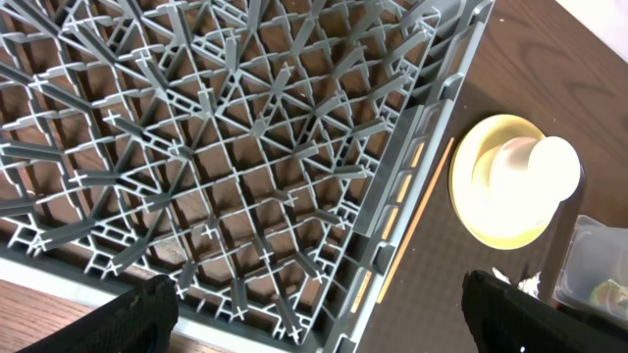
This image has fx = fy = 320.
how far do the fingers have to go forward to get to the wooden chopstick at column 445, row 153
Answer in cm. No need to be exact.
33 cm.

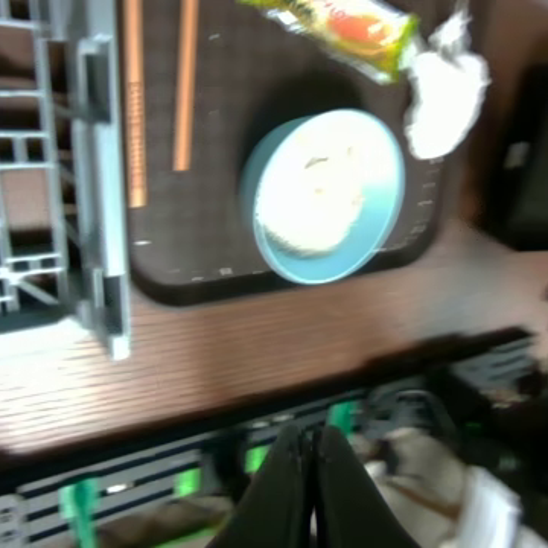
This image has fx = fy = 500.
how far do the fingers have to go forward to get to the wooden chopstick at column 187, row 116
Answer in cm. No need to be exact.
24 cm.

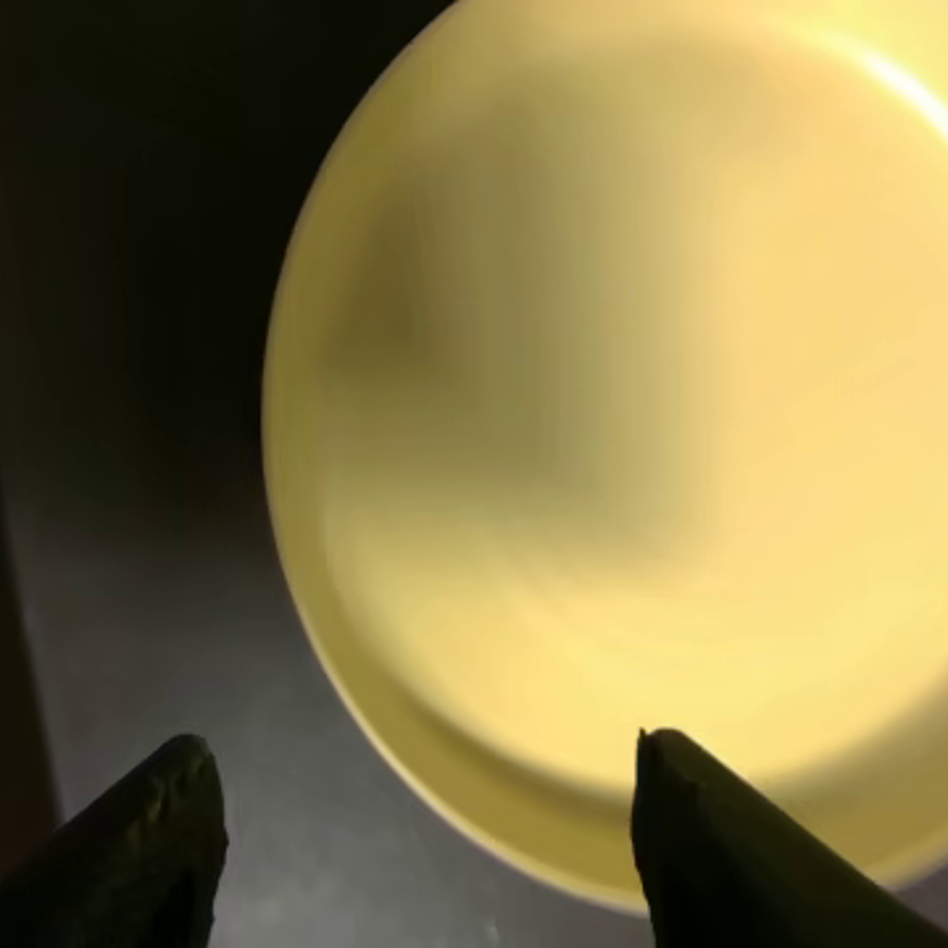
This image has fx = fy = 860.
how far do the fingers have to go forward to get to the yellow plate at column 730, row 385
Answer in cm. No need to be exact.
10 cm.

